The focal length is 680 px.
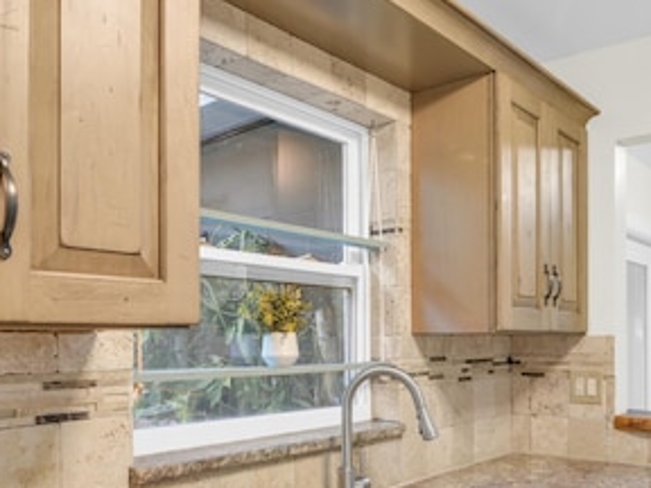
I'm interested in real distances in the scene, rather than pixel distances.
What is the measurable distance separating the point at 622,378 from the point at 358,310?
1.16 metres

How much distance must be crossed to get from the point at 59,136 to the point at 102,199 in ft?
0.33

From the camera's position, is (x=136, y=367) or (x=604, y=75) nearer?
(x=136, y=367)

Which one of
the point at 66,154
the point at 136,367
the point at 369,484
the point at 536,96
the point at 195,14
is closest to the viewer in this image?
the point at 66,154

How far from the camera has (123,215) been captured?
106 centimetres

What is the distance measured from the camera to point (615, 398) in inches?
94.7

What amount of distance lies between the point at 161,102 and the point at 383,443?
50.2 inches

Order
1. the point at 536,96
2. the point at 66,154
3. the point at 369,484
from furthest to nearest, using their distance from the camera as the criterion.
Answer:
the point at 536,96, the point at 369,484, the point at 66,154

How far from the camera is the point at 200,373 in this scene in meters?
1.61

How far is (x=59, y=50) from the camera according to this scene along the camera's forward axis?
1.03 metres

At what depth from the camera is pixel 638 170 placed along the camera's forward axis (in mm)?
3991

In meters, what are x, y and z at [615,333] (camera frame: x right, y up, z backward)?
(1.13, -0.34, -2.48)

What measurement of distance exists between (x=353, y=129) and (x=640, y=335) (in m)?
2.99

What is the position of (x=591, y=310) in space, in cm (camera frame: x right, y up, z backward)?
(104, -26, -252)

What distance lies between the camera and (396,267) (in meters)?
2.20

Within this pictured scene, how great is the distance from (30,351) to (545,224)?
5.41 feet

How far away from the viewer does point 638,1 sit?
2.26 meters

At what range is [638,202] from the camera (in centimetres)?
392

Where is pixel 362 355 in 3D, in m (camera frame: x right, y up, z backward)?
(0.13, -0.37, -2.16)

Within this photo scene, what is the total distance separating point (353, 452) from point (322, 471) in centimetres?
14

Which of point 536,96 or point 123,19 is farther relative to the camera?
point 536,96

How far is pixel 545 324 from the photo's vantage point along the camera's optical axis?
7.29 feet

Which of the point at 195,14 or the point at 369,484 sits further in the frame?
the point at 369,484
